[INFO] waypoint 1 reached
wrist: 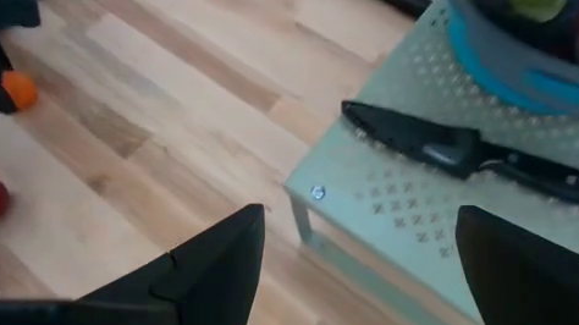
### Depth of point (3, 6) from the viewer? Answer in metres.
Around 0.383 m

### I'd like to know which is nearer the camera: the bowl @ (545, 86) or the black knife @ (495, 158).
The bowl

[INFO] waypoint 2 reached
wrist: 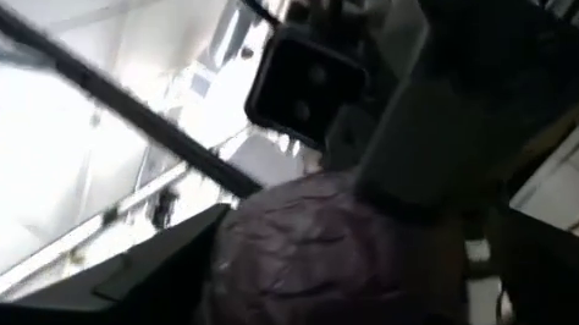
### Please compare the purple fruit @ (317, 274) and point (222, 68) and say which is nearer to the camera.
The purple fruit @ (317, 274)

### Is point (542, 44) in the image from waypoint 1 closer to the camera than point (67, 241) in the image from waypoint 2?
Yes

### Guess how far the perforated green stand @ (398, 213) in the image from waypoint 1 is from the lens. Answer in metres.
Around 0.249 m

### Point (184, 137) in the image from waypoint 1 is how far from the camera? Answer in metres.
Around 0.445 m

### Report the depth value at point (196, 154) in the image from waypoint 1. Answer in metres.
Around 0.435 m

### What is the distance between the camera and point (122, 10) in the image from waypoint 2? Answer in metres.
Around 2.889 m

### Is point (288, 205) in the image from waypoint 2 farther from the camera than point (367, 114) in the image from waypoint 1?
No

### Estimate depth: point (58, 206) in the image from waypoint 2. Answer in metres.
Around 3.326 m

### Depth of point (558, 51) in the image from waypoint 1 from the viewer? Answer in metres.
Around 0.204 m

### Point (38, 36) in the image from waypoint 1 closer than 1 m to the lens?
Yes

